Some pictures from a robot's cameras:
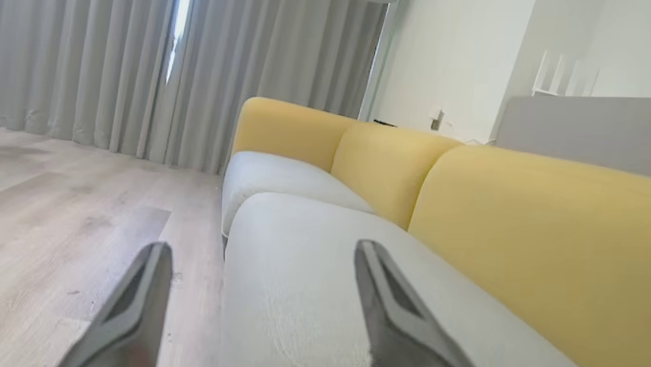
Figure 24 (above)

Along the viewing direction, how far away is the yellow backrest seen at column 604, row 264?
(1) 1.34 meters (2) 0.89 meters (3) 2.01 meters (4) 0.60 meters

(2) 0.89 meters

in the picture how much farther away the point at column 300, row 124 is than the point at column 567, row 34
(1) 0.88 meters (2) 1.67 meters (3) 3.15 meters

(1) 0.88 meters

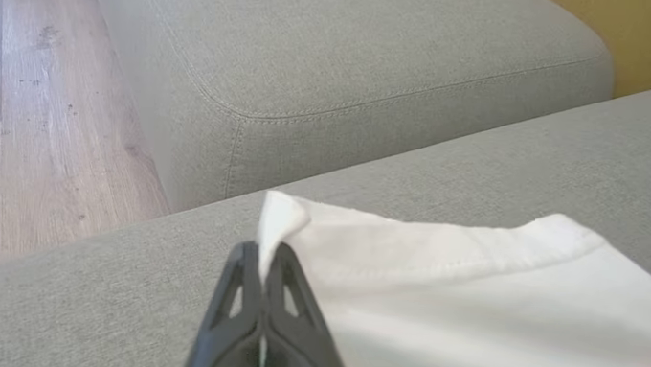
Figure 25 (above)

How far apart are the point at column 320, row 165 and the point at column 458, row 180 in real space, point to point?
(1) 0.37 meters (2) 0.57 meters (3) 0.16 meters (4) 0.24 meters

(3) 0.16 meters

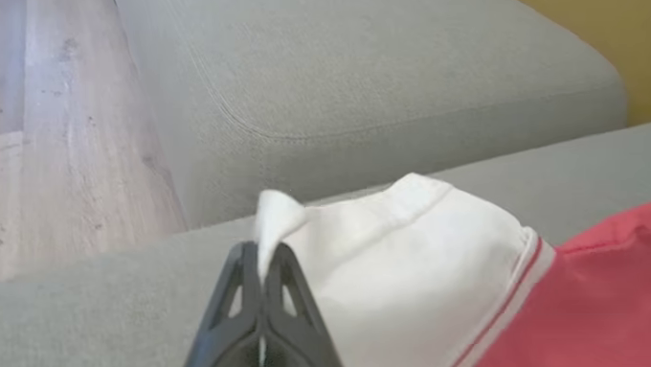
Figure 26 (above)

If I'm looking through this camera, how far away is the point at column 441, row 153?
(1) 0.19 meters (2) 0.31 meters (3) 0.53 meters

(3) 0.53 meters

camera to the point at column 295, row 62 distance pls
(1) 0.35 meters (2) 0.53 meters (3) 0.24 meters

(2) 0.53 meters

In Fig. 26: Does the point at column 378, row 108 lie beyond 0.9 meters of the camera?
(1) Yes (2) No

(2) No

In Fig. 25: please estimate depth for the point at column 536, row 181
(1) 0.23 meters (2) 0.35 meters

(2) 0.35 meters

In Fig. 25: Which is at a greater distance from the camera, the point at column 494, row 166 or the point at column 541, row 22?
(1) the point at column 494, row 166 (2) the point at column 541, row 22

(2) the point at column 541, row 22

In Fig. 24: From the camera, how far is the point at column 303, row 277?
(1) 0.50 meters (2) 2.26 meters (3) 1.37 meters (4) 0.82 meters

(4) 0.82 meters

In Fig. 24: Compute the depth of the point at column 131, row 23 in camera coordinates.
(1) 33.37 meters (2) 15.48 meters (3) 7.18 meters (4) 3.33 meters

(4) 3.33 meters

